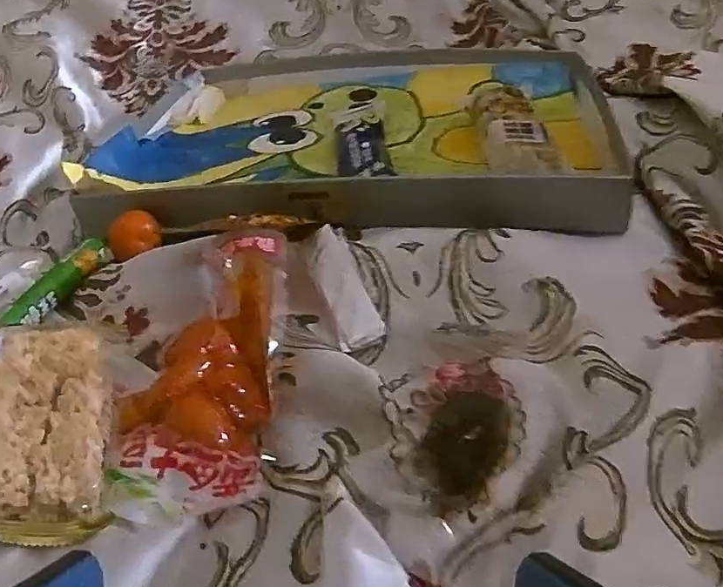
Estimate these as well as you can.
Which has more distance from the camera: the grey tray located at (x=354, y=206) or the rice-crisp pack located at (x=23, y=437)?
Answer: The grey tray
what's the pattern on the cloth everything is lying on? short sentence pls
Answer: It has grey-brown scrolls and dark red floral motifs on a pale background.
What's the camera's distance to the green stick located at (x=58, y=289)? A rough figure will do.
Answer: Around 33cm
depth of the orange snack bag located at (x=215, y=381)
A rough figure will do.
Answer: Around 27cm
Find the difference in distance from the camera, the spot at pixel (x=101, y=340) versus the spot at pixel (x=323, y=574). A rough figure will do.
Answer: Around 9cm
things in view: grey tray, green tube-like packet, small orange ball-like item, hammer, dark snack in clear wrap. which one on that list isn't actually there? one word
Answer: Hammer
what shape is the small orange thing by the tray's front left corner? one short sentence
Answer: It's round, like a small ball.
